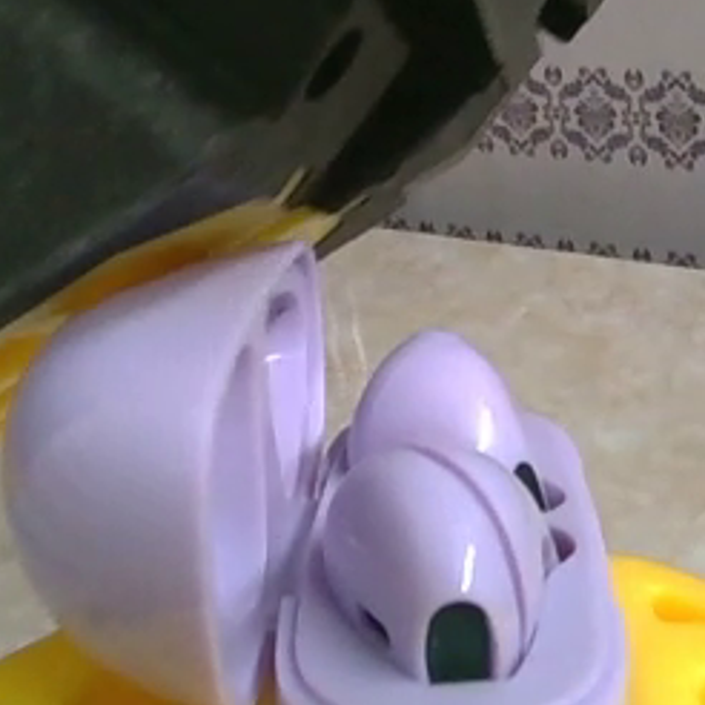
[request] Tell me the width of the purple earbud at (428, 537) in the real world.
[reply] 13 mm
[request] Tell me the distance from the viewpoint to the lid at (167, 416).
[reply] 58 mm
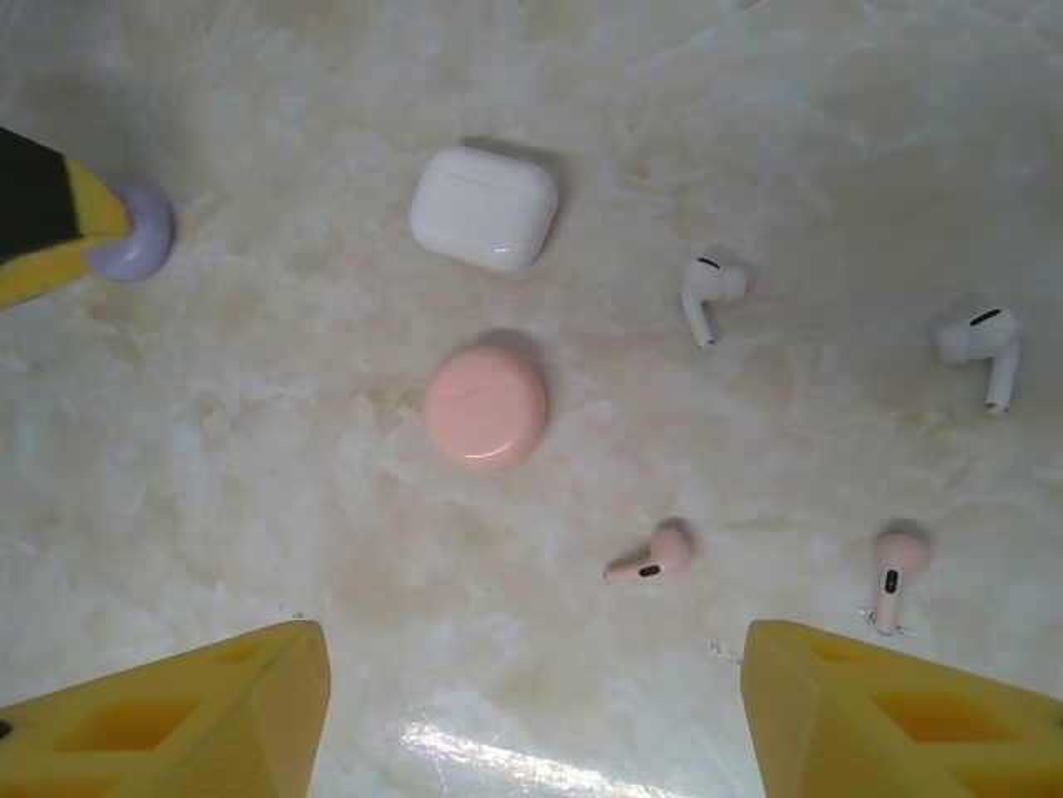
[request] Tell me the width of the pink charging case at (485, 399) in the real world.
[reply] 48 mm
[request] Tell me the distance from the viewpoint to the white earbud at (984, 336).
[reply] 204 mm
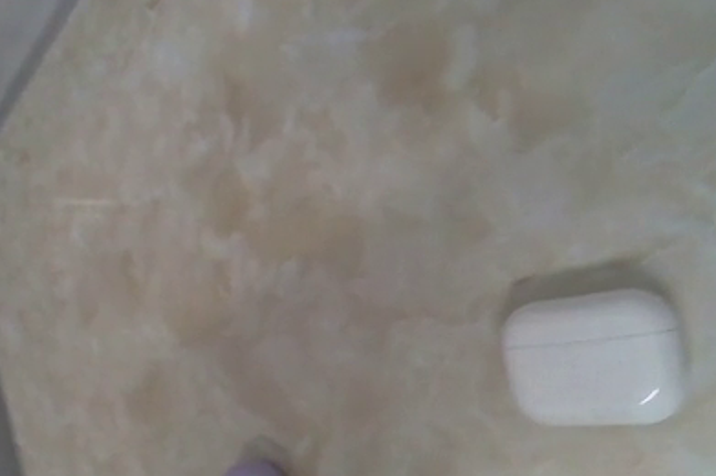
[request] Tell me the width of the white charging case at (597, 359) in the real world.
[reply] 57 mm
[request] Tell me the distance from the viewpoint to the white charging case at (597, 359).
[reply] 235 mm
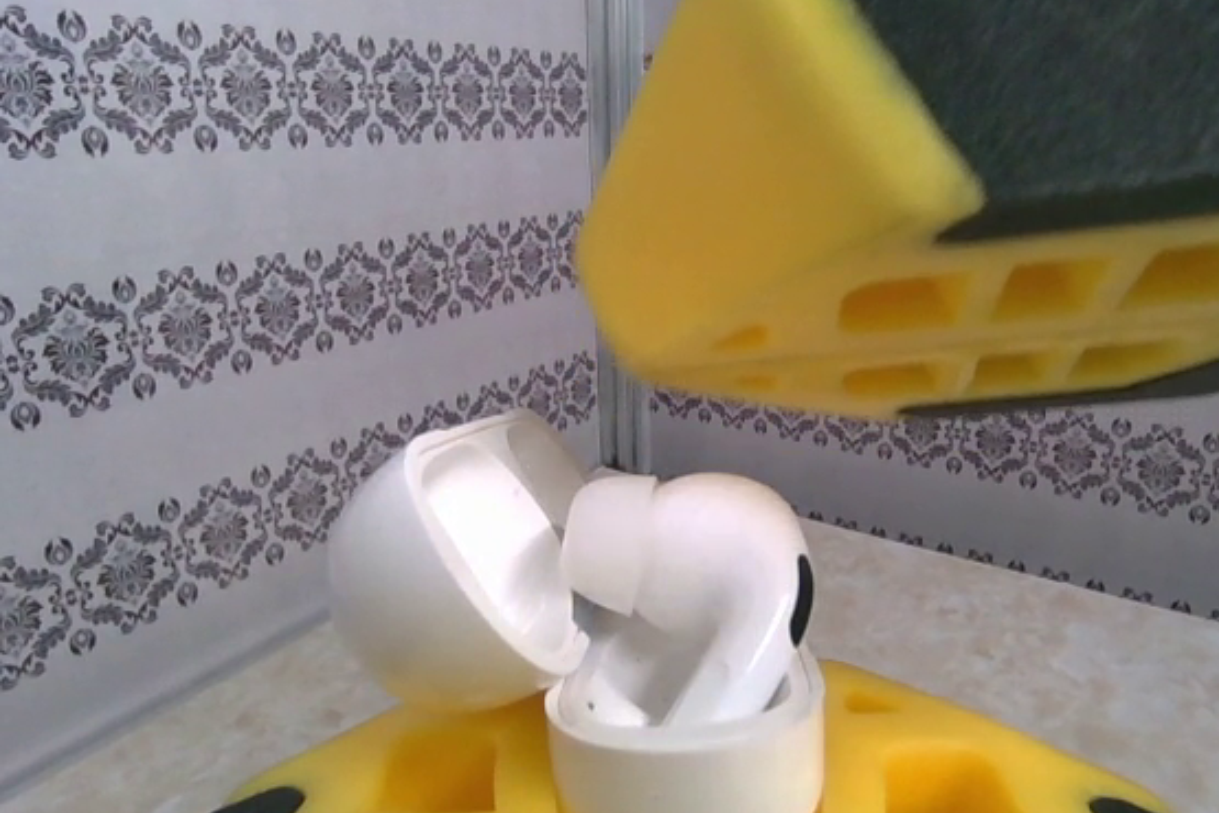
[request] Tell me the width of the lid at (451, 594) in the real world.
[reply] 18 mm
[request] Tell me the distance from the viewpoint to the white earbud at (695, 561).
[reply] 66 mm
